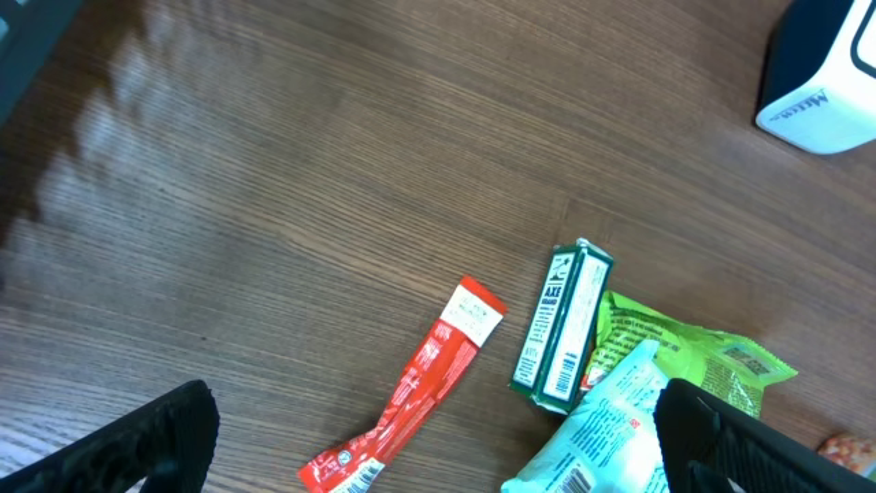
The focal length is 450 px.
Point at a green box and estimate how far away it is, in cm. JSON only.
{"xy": [549, 371], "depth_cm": 24.8}
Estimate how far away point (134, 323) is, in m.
0.227
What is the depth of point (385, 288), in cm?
26.3
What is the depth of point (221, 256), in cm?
24.1
